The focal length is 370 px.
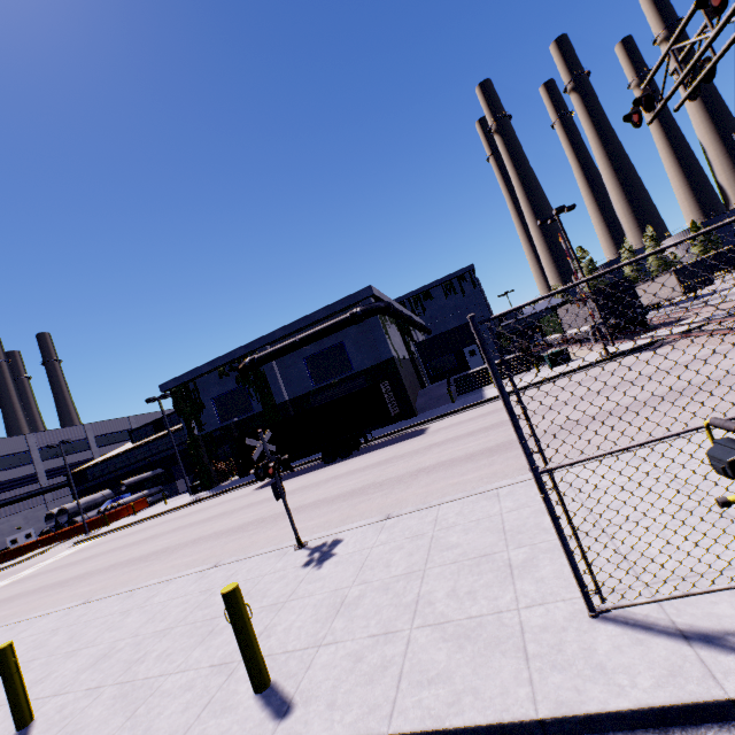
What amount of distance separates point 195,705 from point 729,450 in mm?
5968

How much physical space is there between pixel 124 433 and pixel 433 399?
59.9 meters

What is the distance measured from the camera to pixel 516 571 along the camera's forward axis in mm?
4633

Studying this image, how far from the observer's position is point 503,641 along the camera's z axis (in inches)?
142

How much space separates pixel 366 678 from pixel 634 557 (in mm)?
3182

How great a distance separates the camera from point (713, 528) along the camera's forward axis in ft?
13.3

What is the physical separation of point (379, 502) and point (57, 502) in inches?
2457

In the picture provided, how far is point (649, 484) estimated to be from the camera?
5.50 m

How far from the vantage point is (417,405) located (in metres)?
31.5

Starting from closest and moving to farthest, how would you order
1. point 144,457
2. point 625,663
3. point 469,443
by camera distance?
point 625,663, point 469,443, point 144,457

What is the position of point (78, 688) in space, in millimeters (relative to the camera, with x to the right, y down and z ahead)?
(-4660, 5179, 5930)

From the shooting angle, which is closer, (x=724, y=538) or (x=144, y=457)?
(x=724, y=538)

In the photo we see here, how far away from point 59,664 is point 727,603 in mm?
10656

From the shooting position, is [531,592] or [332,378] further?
[332,378]

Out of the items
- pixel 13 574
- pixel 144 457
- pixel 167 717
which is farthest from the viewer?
pixel 144 457

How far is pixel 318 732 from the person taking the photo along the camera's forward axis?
3.39 metres

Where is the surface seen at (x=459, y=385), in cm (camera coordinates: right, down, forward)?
(845, 163, 3359)

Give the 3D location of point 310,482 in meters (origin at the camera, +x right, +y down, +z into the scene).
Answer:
(-2.84, 5.78, 18.39)

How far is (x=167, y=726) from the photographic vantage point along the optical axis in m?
4.24

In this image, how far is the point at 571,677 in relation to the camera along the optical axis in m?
2.99

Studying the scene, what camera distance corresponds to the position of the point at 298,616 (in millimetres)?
5570

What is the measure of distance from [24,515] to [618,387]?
66.9m

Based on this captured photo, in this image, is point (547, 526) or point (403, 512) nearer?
point (547, 526)
